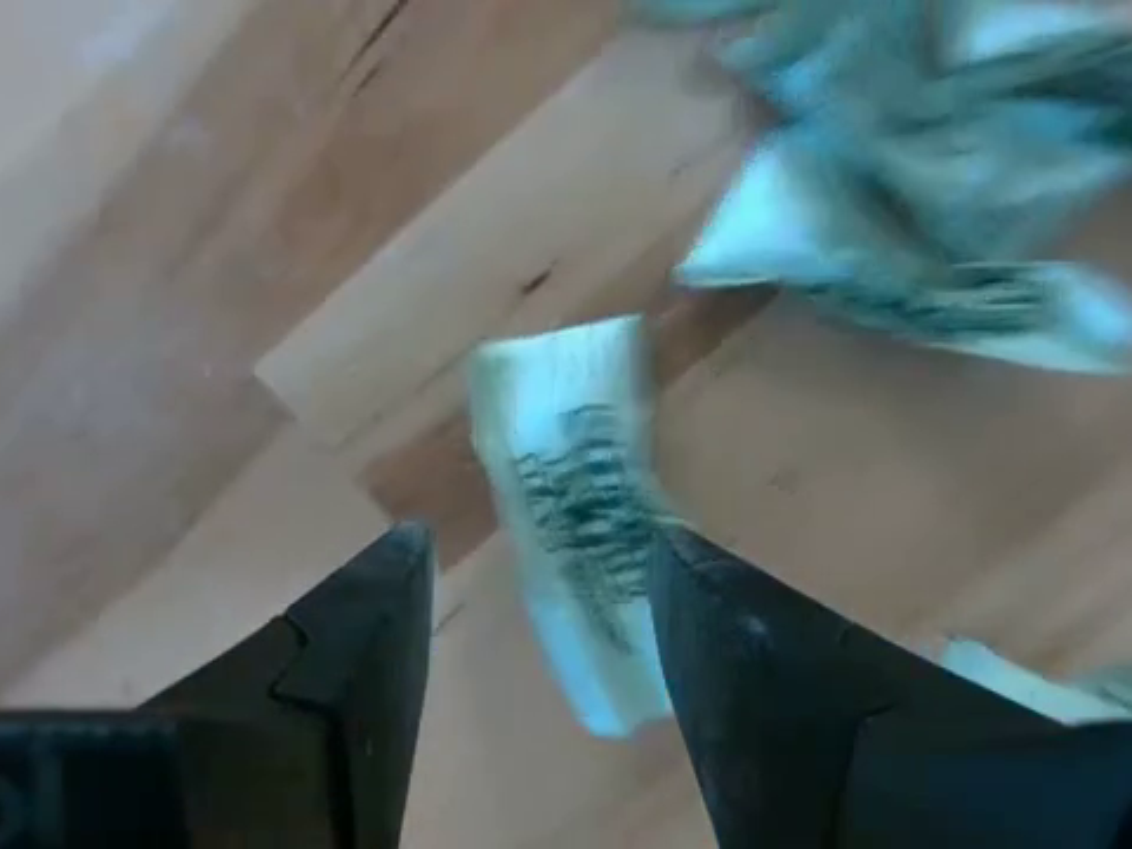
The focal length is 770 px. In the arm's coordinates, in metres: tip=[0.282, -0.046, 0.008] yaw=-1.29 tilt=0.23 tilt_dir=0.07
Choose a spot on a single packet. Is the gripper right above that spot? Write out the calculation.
Single packet: at (600, 673)
Spot straight below the gripper: (546, 553)
Gap right in the image ≈ 0.008 m
Gap up in the image ≈ -0.019 m
Image right, in the arm's axes = (cos(yaw), sin(yaw)) = (cos(-1.29), sin(-1.29)) = (0.277, -0.961)
Image up, in the arm's axes = (-sin(yaw), cos(yaw)) = (0.961, 0.277)
Move = gap right × image right + gap up × image up = 0.008 × (0.277, -0.961) + (-0.019) × (0.961, 0.277) = (-0.016, -0.013) m
Goal = tip + move = (0.282, -0.046) + (-0.016, -0.013) = (0.266, -0.059) m
Length of the move = √((-0.016)² + (-0.013)²) = 0.021 m
Lined up (within 0.02 m)? 0.021 ≥ 0.02, so no
